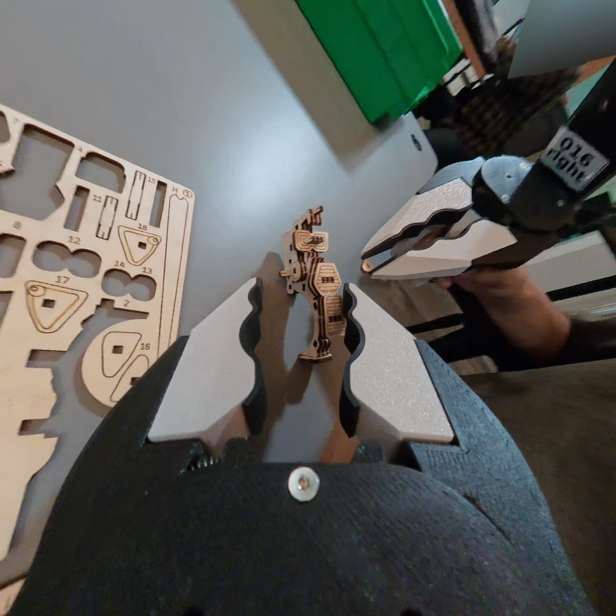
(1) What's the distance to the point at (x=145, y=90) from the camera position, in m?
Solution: 0.147
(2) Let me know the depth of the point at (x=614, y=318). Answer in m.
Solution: 0.304
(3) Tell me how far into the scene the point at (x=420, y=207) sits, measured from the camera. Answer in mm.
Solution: 185
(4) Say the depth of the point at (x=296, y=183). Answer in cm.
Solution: 21.2
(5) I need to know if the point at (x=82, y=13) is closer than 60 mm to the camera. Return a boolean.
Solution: False
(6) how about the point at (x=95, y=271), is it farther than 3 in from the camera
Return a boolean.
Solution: True
